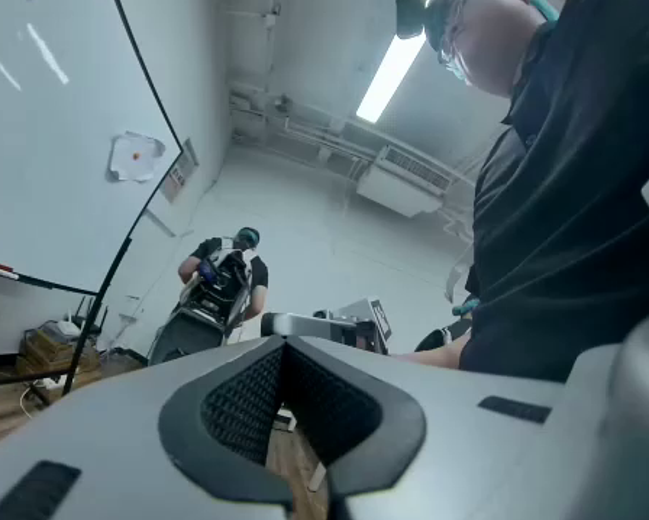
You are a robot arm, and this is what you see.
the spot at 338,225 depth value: 2833 mm.
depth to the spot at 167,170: 903 mm.
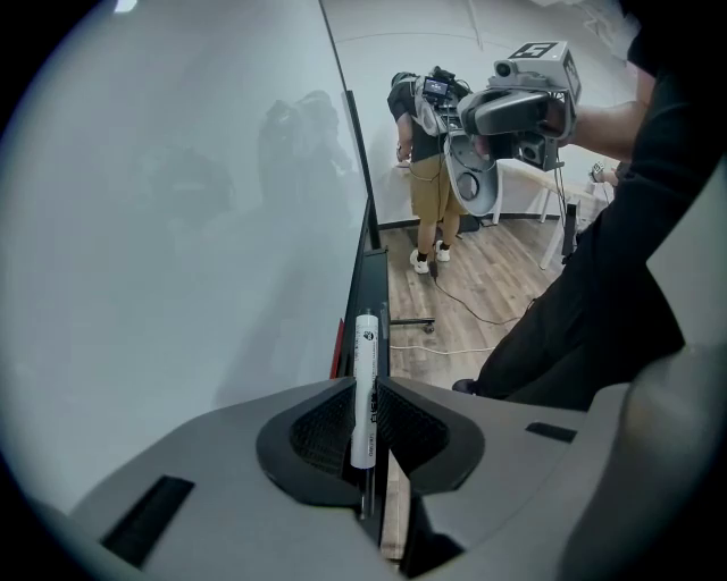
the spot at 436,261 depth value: 1379 mm.
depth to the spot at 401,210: 1747 mm.
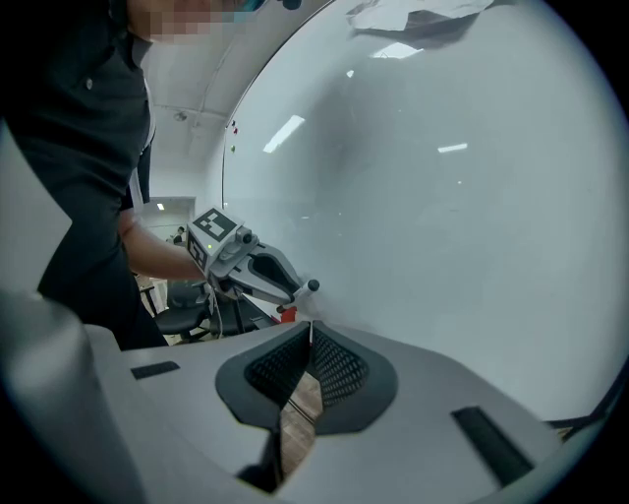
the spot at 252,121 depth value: 371 mm.
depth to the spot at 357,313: 198 mm.
